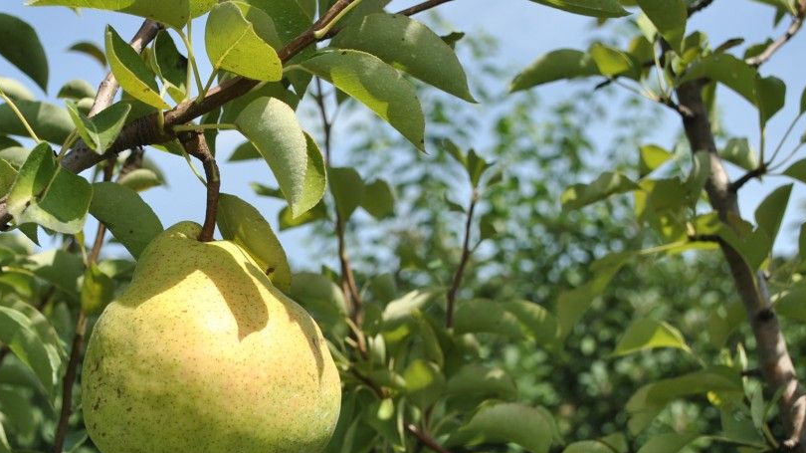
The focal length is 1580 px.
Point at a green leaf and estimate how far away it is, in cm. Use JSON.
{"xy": [408, 50], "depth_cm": 52.2}
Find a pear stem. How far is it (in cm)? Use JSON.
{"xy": [212, 178], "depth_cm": 54.3}
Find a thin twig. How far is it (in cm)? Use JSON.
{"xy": [463, 260], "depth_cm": 81.7}
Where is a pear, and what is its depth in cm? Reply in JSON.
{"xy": [207, 375], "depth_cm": 49.6}
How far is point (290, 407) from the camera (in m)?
0.511
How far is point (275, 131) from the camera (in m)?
0.497
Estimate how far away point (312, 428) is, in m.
0.524
